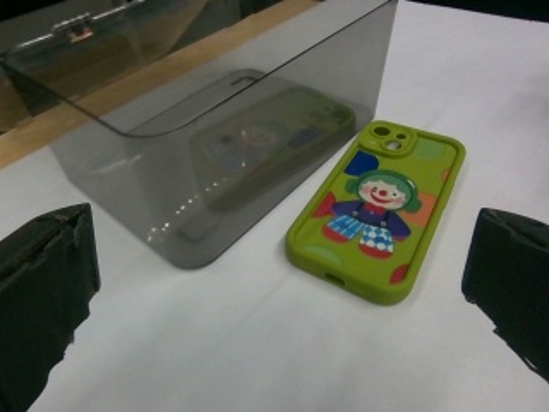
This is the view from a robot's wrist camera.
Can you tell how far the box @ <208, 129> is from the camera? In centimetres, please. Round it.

Around 17cm

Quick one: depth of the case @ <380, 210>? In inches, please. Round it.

Around 9in

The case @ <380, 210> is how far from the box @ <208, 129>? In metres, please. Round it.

Around 0.12m

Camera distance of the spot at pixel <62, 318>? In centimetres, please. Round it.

Around 7cm

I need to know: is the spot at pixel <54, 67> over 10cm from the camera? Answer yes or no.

Yes

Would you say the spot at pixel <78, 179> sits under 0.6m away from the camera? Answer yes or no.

Yes

